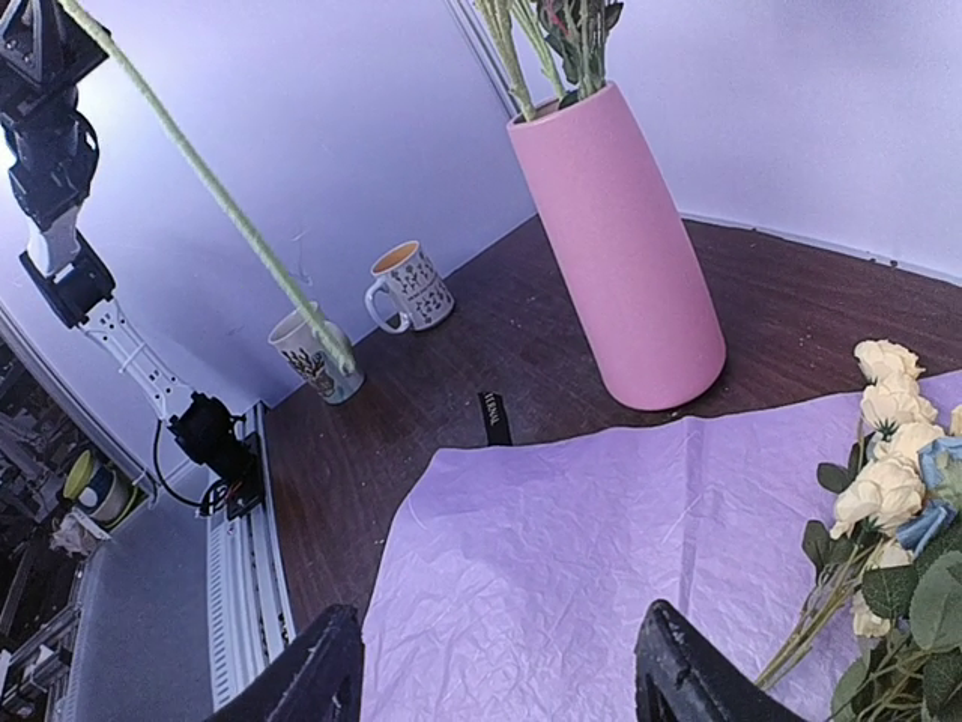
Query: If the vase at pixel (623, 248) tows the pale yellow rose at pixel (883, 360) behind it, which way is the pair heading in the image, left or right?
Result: left
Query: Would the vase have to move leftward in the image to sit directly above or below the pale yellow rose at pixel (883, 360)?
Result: no
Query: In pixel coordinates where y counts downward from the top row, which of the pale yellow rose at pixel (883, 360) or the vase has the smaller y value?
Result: the vase
